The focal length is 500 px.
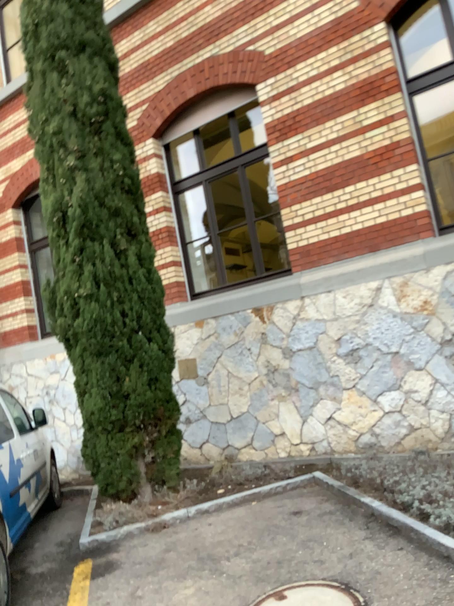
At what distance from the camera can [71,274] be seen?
16.3 feet

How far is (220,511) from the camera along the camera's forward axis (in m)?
4.65

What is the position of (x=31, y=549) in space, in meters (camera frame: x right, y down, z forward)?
(-1.74, 2.25, 4.44)

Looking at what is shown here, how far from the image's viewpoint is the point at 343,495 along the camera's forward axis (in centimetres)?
436

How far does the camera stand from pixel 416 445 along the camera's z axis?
445cm

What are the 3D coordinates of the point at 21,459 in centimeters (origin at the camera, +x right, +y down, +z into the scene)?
(-189, 150, 460)

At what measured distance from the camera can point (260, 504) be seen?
464 cm

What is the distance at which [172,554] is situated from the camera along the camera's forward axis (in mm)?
3891

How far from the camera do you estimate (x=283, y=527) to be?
396 cm

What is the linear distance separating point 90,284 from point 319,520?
302cm

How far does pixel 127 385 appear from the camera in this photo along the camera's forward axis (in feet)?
16.1

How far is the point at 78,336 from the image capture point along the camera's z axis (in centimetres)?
494

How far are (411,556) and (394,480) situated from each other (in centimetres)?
75

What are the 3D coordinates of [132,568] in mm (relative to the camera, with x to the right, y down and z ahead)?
(-714, 2072, 3795)
